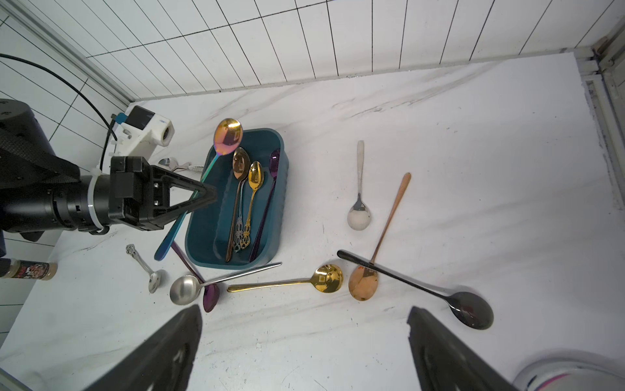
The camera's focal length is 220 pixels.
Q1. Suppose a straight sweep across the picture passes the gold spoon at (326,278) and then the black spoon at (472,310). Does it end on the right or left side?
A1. Right

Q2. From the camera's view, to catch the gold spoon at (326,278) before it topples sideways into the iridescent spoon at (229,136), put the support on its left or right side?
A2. Left

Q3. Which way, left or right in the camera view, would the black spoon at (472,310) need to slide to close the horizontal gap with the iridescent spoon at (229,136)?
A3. Left

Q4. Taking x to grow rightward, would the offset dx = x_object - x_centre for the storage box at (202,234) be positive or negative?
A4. Negative

